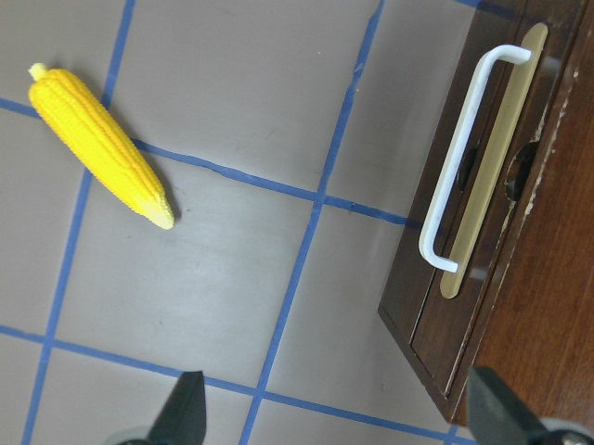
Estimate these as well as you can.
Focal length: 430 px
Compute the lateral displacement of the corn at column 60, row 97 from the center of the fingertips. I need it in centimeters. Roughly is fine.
24 centimeters left or so.
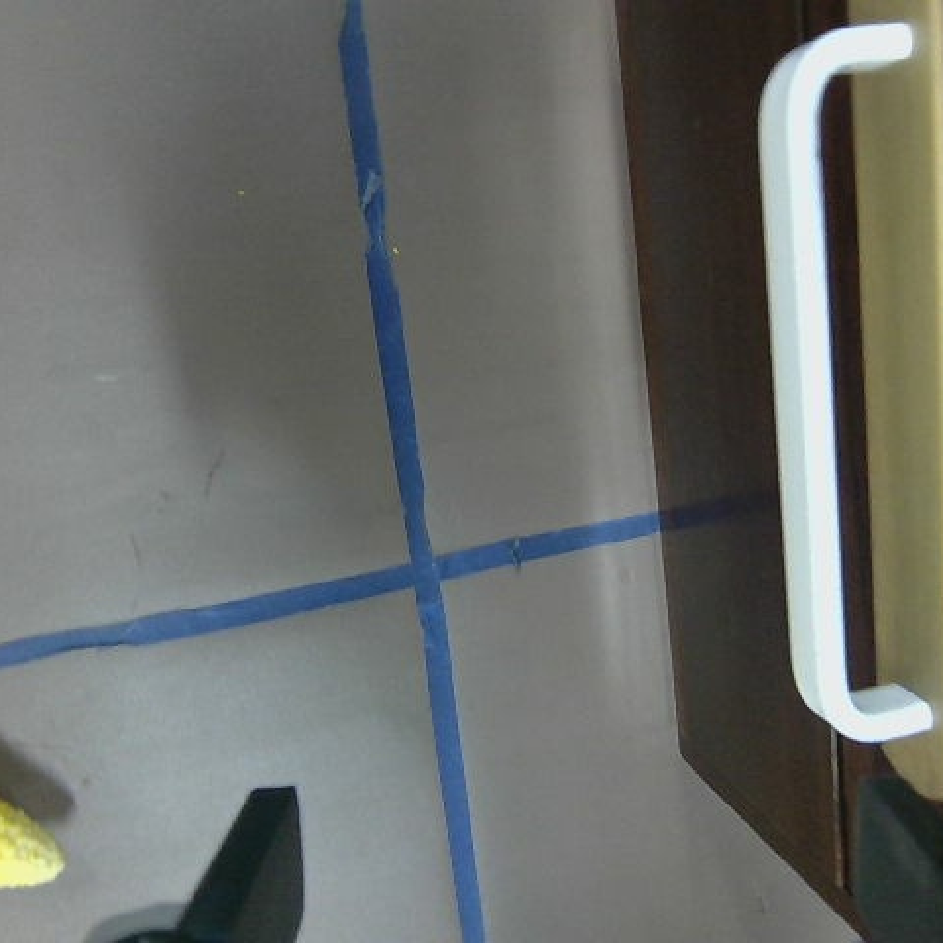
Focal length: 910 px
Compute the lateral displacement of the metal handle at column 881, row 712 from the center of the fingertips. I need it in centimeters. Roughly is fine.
8 centimeters right or so.
